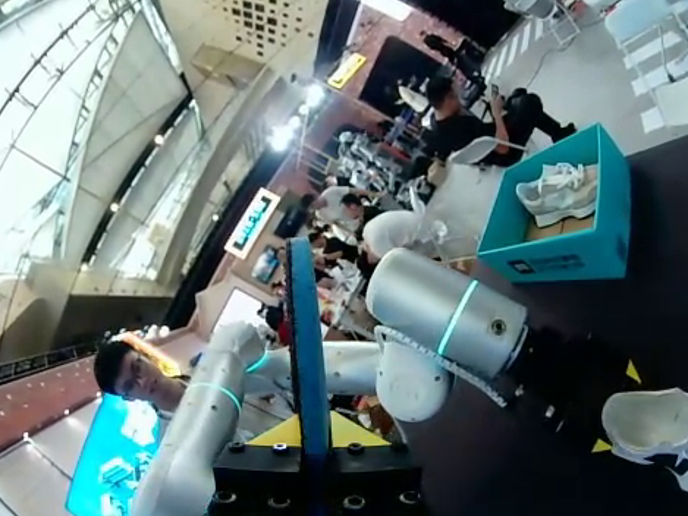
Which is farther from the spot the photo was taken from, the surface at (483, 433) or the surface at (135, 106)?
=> The surface at (135, 106), it's more distant.
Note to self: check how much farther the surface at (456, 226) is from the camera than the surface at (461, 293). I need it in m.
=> Something like 2.80 m.
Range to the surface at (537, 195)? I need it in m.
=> Its depth is about 0.66 m.
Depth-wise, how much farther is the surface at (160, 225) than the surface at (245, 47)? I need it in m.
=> 0.92 m more distance.
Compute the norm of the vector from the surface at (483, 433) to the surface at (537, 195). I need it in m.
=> They're about 0.57 m apart.
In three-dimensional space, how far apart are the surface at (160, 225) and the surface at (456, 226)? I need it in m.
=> Close to 6.06 m.
